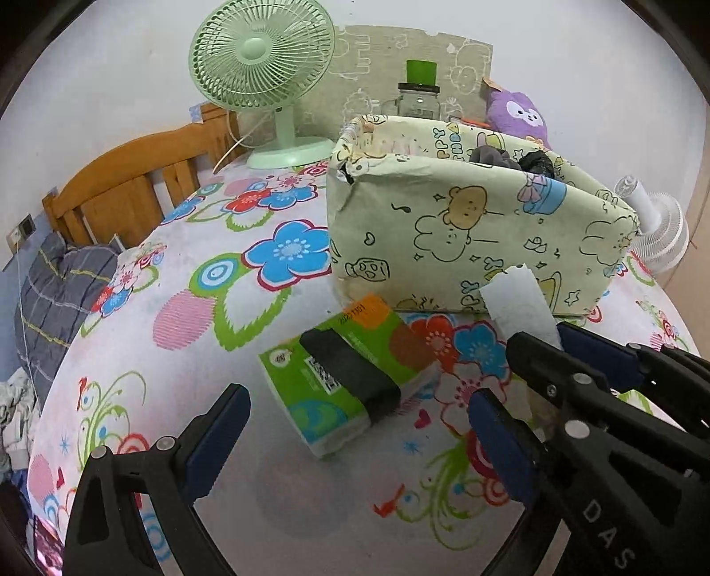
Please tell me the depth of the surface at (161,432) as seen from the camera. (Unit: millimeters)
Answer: 115 millimeters
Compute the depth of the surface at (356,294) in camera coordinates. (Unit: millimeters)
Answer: 160 millimeters
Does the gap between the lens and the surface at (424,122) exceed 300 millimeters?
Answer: No
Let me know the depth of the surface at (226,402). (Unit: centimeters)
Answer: 9.2 centimeters
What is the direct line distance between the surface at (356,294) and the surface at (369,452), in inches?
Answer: 3.5 inches
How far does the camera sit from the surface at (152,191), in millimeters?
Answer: 556 millimeters
